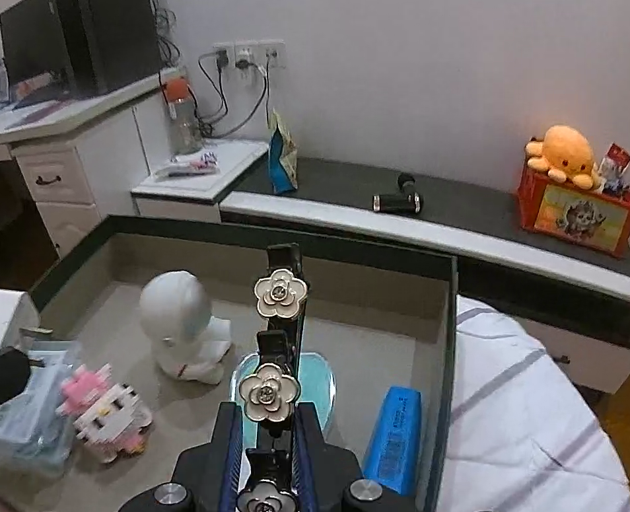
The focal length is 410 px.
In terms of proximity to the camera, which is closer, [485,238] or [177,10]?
[485,238]

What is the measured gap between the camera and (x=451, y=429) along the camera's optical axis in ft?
0.70

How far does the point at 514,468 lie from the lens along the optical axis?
0.19 metres

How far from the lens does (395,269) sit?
27.1 centimetres

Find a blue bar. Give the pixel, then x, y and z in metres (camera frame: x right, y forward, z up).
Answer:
(397,437), at (0.045, 0.195, -0.092)

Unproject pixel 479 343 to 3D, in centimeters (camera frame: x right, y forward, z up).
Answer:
(11.7, 26.6, -5.7)

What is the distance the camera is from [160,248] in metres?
0.32

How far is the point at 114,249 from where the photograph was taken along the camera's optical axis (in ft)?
1.05

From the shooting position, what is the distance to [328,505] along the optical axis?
6.8cm

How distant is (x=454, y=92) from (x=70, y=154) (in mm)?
1048

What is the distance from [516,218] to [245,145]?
0.86 m

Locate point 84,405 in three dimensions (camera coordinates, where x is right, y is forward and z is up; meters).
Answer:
(-0.125, 0.186, -0.079)

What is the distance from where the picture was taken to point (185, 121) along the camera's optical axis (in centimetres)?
123.8

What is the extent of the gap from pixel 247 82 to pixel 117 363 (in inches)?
45.47

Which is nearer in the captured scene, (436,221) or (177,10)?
(436,221)

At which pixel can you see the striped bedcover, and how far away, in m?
(536,430), 0.207 m

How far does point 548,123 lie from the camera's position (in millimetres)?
988

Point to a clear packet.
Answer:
(34, 410)

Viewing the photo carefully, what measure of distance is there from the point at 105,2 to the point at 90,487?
4.041 ft

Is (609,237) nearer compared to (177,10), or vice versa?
(609,237)
